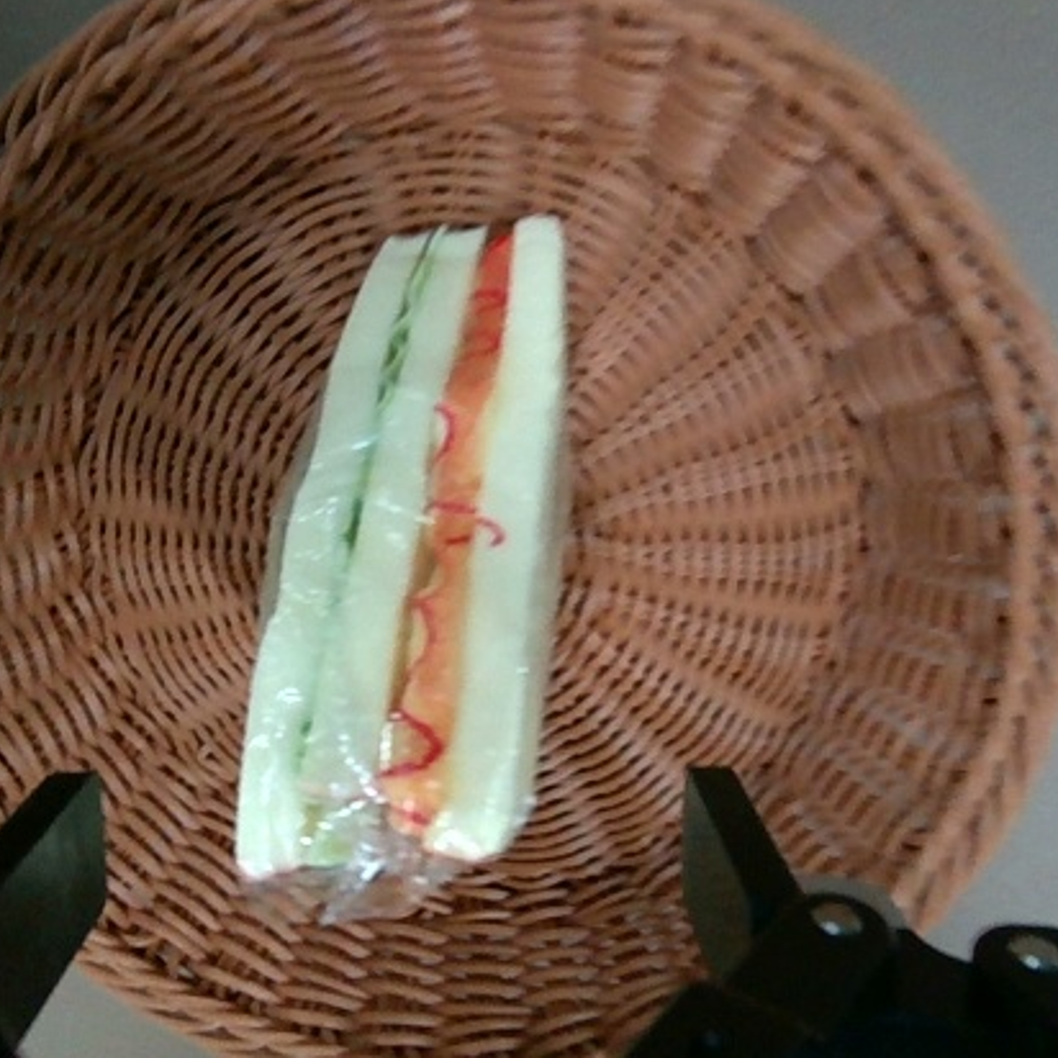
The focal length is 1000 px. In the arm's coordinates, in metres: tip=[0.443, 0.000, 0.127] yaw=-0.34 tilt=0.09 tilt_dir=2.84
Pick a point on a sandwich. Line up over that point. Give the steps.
Sandwich: at (417, 558)
Where the gripper would land: (452, 763)
Error right in the image ≈ -0.011 m
Error up in the image ≈ 0.027 m
Image right, in the arm's axes = (cos(yaw), sin(yaw)) = (cos(-0.34), sin(-0.34)) = (0.943, -0.333)
Image up, in the arm's axes = (-sin(yaw), cos(yaw)) = (0.333, 0.943)
Move = error right × image right + error up × image up = -0.011 × (0.943, -0.333) + 0.027 × (0.333, 0.943) = (-0.001, 0.029) m
Target = tip + move = (0.443, 0.000) + (-0.001, 0.029) = (0.442, 0.029) m
Distance to move = √((-0.001)² + 0.029²) = 0.029 m
Lined up before the move (within 0.02 m)? 0.029 ≥ 0.02, so no
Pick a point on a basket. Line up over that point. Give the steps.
Basket: at (825, 445)
Where the gripper would land: (452, 763)
Error right in the image ≈ 0.083 m
Error up in the image ≈ 0.036 m
Image right, in the arm's axes = (cos(yaw), sin(yaw)) = (cos(-0.34), sin(-0.34)) = (0.943, -0.333)
Image up, in the arm's axes = (-sin(yaw), cos(yaw)) = (0.333, 0.943)
Move = error right × image right + error up × image up = 0.083 × (0.943, -0.333) + 0.036 × (0.333, 0.943) = (0.090, 0.006) m
Target = tip + move = (0.443, 0.000) + (0.090, 0.006) = (0.533, 0.006) m
Distance to move = √(0.090² + 0.006²) = 0.090 m
Lined up before the move (within 0.02 m)? 0.090 ≥ 0.02, so no
